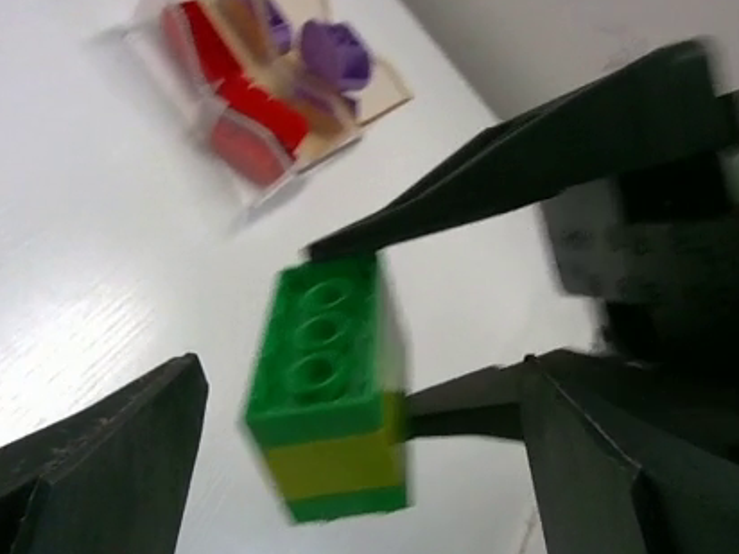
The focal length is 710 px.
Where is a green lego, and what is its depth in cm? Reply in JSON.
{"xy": [325, 397], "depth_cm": 16.2}
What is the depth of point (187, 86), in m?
0.509
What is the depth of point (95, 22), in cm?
47.9
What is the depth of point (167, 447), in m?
0.127
